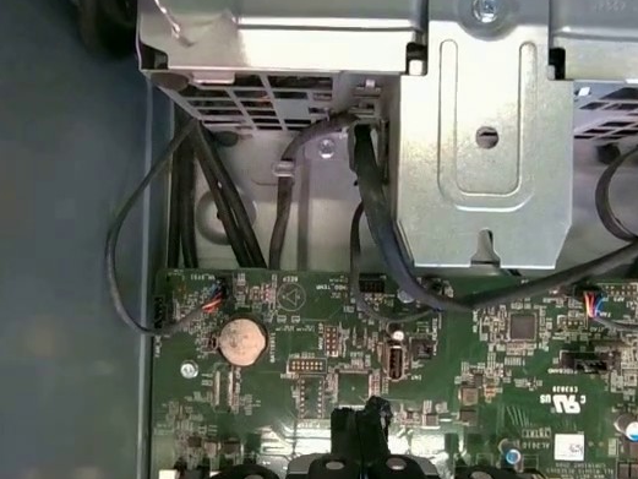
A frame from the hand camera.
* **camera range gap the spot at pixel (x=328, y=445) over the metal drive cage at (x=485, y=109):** 3.2 in
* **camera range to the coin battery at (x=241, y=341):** 8.3 in
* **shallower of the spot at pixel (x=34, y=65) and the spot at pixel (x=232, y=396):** the spot at pixel (x=34, y=65)
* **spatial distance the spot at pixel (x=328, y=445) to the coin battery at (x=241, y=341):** 2.3 in
